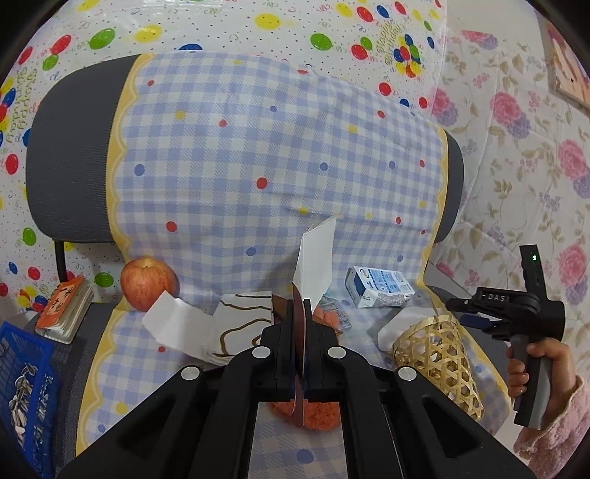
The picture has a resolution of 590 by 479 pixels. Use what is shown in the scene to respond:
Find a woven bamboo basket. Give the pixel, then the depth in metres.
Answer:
(439,357), 0.186 metres

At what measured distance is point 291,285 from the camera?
0.38m

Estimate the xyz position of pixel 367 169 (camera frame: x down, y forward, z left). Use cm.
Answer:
(-12.6, 32.7, -10.9)

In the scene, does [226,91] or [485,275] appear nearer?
[226,91]

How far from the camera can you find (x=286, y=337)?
0.09 m

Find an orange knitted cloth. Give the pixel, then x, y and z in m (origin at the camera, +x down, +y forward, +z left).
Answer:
(313, 412), at (0.138, 0.157, -0.014)

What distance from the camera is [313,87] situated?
26.0cm

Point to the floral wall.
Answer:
(517,147)

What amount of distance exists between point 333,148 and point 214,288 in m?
0.27

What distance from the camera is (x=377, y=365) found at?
247mm

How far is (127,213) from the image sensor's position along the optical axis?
22.9cm

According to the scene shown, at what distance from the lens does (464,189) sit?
0.54 m

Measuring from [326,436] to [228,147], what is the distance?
0.32 m

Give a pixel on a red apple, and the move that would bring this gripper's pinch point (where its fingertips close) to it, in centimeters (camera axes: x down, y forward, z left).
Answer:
[147, 281], offset (0.4, 11.2, 19.0)

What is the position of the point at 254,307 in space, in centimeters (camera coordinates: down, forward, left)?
(6.8, 26.7, 5.1)

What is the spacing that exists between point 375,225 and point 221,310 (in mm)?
273

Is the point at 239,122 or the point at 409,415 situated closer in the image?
the point at 409,415

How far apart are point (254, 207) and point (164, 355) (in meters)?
0.21

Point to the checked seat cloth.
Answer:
(258, 165)

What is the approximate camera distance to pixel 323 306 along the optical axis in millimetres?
333

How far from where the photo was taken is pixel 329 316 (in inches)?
11.24

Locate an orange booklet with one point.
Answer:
[65, 306]

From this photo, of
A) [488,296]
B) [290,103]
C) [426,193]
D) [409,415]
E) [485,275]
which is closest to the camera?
[409,415]
